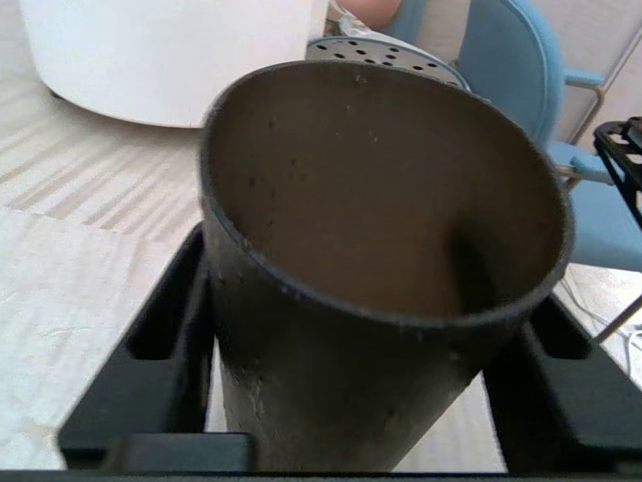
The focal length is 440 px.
From where the picture was taken, the spot at (x=593, y=203) is about 105.5 cm away.
Between the spot at (x=152, y=166) and the spot at (x=77, y=261), the nearer to the camera turns out to be the spot at (x=77, y=261).
The camera's distance to the spot at (x=571, y=60) comes out to 126.0 cm.
From where the picture was taken, the spot at (x=600, y=79) is about 116.3 cm away.
Seen from the camera, the spot at (x=31, y=123) lies at a depth of 32.2 cm.
Seen from the camera, the spot at (x=25, y=306) lies at a depth of 19.4 cm.
